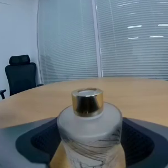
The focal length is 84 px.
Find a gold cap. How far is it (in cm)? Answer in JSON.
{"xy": [87, 101], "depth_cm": 6.8}
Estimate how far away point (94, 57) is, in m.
0.86
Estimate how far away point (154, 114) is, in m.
0.17
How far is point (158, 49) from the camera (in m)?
0.57
